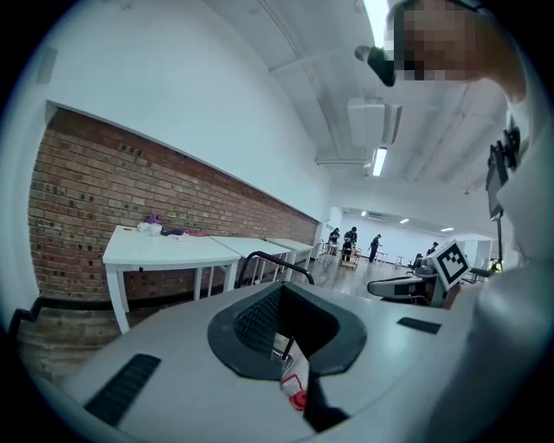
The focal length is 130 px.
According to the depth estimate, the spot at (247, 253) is 104.3 cm from the camera.
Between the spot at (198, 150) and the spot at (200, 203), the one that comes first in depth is the spot at (198, 150).
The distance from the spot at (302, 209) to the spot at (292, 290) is 272.5 cm.
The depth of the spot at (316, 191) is 328.0 cm.
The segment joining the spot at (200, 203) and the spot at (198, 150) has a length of 49.6 cm.
